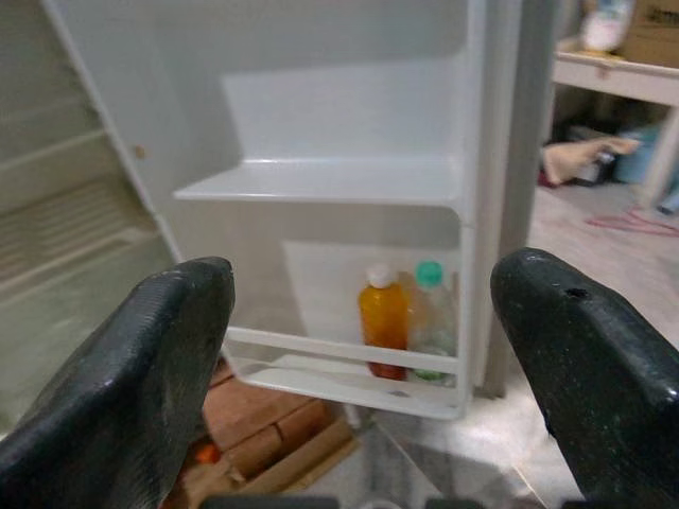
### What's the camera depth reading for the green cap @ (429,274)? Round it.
Approximately 48 centimeters.

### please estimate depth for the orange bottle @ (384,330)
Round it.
Approximately 55 centimeters.

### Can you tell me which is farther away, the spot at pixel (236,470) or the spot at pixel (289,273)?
The spot at pixel (236,470).

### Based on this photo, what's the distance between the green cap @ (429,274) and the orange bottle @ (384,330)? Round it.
Approximately 11 centimeters.

